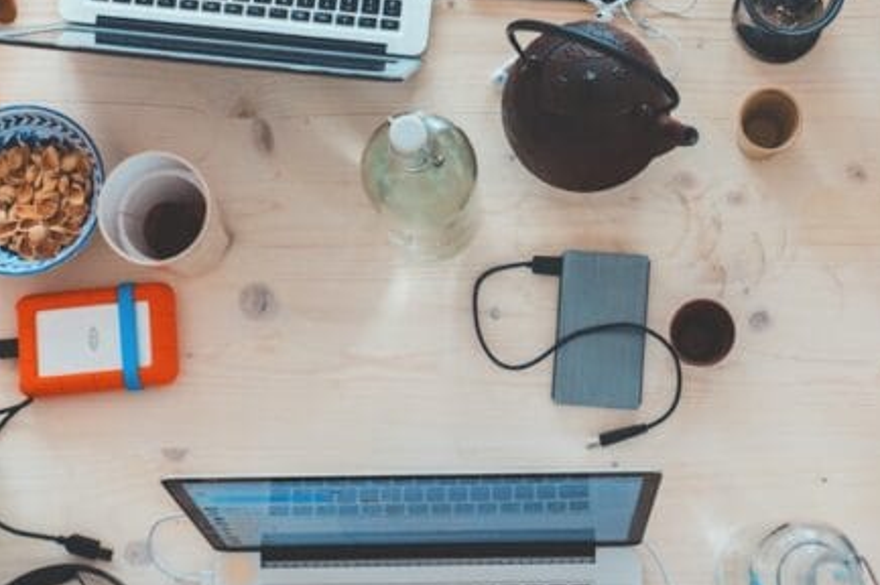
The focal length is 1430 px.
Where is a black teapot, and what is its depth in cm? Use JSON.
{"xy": [588, 106], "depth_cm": 106.4}
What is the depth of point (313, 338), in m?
1.212
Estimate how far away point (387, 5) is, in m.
1.210
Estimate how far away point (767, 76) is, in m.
1.246
